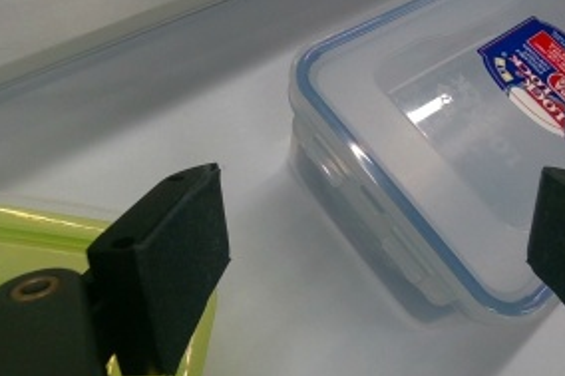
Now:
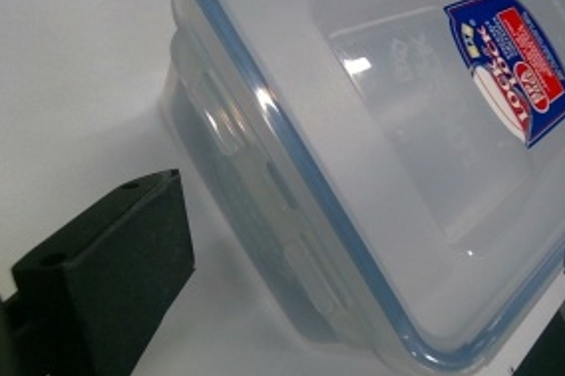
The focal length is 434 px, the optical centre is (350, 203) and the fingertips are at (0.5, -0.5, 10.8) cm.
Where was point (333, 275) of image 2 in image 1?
[416, 254]
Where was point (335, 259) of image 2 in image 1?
[415, 242]
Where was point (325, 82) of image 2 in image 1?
[391, 126]
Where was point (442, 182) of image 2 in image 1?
[491, 179]
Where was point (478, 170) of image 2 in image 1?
[521, 165]
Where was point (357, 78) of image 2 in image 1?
[414, 118]
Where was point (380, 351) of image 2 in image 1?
[466, 310]
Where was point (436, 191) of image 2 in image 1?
[487, 187]
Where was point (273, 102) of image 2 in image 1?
[363, 152]
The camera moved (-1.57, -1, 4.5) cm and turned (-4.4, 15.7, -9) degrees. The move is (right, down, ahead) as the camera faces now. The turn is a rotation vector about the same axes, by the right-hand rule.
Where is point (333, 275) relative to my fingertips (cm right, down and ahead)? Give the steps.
Match in image 1: (416, 254)
Lens distortion: small
With the camera's turn undone = (416, 254) rotated by (4.4, -15.7, 9) degrees = (291, 221)
Shift in y = 221 - 275 = -54 px
Pixels from centre = 221 - 203 = 18 px
Depth = (focal length × move down - pixels from centre × move ahead) / shift = (434 × (-1) - 18 × 4.5) / (-54) = (-434 - 81) / (-54) = -515 / (-54) = 9.5 cm
Right of the camera = (x - centre x) × depth / focal length = (333 - 350) × 9.5 / 434 = -0.4 cm
Down from the camera = (y - centre y) × depth / focal length = (275 - 203) × 9.5 / 434 = 1.6 cm
Offset = (right, down, depth) - fingertips = (-0.4, 1.6, 9.5) - (0.5, -0.5, 10.8) = (-0.9, 2.1, -1.3) cm
Between the fingers? maybe
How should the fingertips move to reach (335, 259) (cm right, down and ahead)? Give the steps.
Match in image 1: (415, 242)
Lens distortion: small
With the camera's turn undone = (415, 242) rotated by (4.4, -15.7, 9) degrees = (291, 209)
Shift in y = 209 - 259 = -50 px
Pixels from centre = 209 - 203 = 6 px
Depth = (focal length × move down - pixels from centre × move ahead) / shift = (434 × (-1) - 6 × 4.5) / (-50) = (-434 - 27) / (-50) = -461 / (-50) = 9.2 cm
Right of the camera = (x - centre x) × depth / focal length = (335 - 350) × 9.2 / 434 = -0.3 cm
Down from the camera = (y - centre y) × depth / focal length = (259 - 203) × 9.2 / 434 = 1.2 cm
Offset = (right, down, depth) - fingertips = (-0.3, 1.2, 9.2) - (0.5, -0.5, 10.8) = (-0.8, 1.7, -1.6) cm
Between the fingers? maybe
